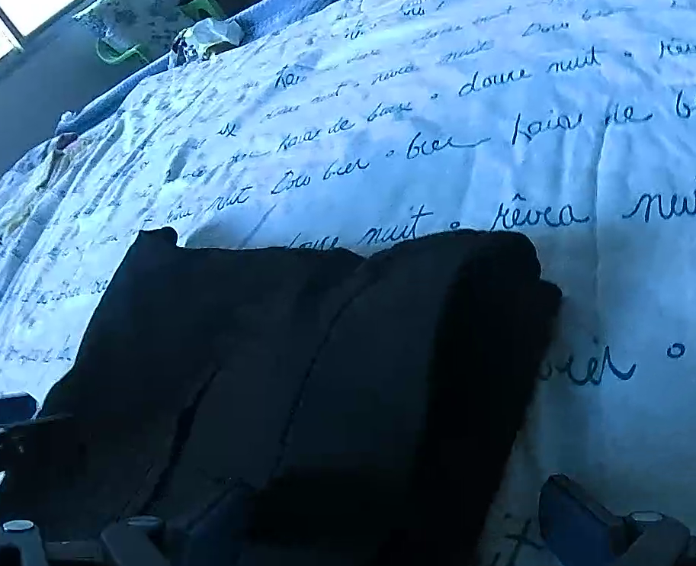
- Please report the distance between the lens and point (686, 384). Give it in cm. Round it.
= 15
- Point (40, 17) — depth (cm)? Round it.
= 234
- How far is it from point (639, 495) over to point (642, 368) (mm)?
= 44
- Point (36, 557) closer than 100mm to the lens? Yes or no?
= Yes
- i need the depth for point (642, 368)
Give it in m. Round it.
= 0.16
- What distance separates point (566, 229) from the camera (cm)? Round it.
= 22
